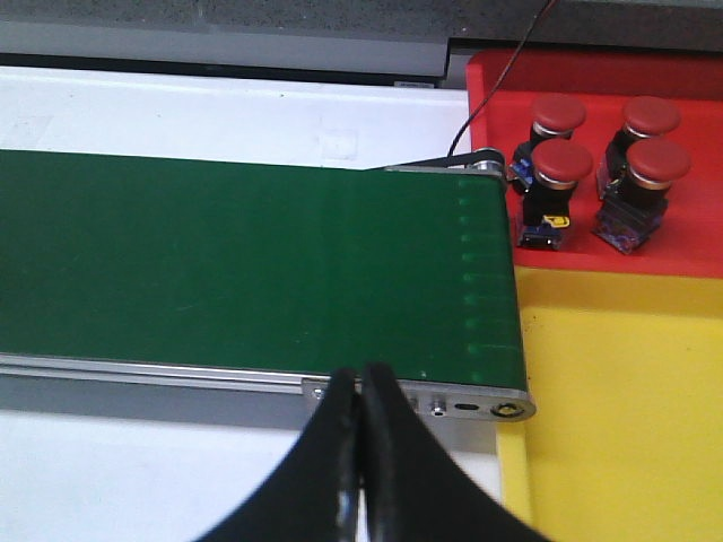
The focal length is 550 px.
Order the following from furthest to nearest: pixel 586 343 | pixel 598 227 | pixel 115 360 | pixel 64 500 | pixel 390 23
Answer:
pixel 390 23, pixel 598 227, pixel 586 343, pixel 64 500, pixel 115 360

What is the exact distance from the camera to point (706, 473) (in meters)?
0.306

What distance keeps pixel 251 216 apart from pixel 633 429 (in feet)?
0.835

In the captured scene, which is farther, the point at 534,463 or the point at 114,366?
the point at 534,463

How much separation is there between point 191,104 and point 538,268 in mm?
350

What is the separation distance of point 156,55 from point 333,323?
1.277ft

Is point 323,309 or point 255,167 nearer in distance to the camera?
point 323,309

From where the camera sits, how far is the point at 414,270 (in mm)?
311

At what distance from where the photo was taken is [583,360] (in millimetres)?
348

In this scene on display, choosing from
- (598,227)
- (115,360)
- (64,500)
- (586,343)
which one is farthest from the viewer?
(598,227)

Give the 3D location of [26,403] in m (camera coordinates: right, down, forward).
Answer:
(-0.200, 0.088, 0.338)

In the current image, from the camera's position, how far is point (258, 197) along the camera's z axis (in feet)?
1.134

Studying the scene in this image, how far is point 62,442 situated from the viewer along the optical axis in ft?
1.061

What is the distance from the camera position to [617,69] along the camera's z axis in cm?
50.0

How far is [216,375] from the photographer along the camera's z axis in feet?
0.903

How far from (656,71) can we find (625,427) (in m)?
0.334

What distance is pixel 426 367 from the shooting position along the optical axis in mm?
274

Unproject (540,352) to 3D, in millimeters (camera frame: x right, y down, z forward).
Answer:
(115, 60, 352)

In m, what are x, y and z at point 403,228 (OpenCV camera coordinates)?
(0.027, -0.018, 0.330)

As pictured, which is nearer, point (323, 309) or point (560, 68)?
point (323, 309)

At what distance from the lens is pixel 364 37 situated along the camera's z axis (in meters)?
0.503

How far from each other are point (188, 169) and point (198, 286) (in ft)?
0.307

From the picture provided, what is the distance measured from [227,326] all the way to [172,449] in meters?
0.089
